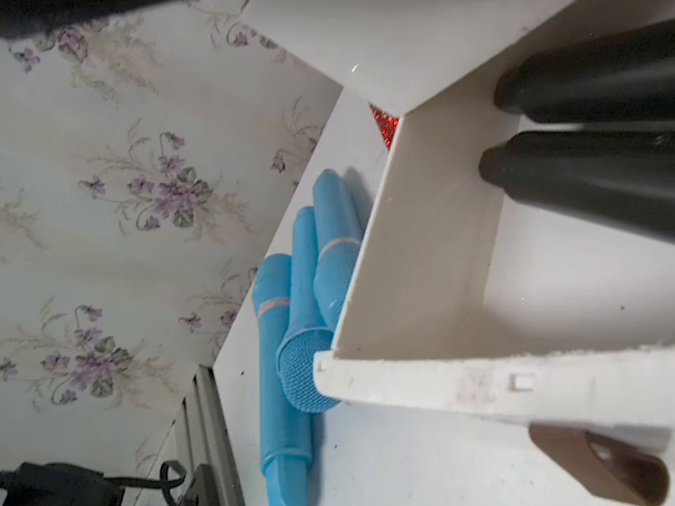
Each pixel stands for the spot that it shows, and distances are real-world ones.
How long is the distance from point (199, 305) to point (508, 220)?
568mm

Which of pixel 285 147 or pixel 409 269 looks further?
pixel 285 147

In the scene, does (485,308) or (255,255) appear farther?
(255,255)

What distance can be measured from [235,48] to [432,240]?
0.557 metres

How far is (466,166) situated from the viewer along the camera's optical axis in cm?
27.1

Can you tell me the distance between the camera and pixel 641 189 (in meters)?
0.155

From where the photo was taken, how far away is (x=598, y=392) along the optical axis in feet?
0.346

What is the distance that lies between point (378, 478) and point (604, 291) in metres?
0.169

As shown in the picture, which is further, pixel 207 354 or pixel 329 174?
pixel 207 354

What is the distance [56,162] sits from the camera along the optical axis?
0.717 meters

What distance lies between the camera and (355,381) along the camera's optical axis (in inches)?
8.17

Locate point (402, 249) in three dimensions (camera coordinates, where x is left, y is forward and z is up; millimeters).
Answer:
(-31, 253, 2)

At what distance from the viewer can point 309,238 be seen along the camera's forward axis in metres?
0.481

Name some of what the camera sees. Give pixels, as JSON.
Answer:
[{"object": "brown handle", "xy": [599, 474]}]

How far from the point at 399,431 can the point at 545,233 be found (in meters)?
0.133

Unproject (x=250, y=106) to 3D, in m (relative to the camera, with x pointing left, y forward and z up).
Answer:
(0.097, 0.756, 0.171)

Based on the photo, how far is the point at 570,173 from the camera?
0.189 metres

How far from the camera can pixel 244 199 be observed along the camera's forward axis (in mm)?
772
